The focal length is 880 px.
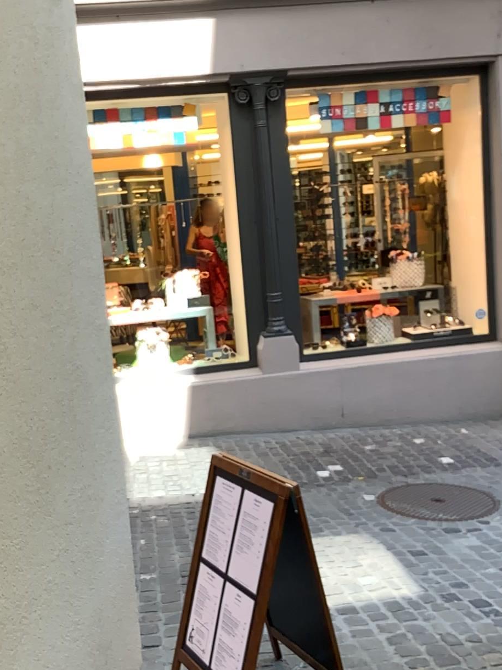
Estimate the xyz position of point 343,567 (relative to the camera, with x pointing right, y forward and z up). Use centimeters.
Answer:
(44, 425, -111)

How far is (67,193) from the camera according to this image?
243 cm

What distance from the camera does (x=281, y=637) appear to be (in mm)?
2907

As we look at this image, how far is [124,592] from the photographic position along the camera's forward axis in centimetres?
284

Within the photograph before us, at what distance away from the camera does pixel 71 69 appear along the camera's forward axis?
98.6 inches

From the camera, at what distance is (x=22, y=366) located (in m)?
2.11

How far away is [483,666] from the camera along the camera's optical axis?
128 inches

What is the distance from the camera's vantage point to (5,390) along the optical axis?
2.01 m

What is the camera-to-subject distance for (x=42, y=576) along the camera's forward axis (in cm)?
214

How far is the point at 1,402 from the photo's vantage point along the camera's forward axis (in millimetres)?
1980
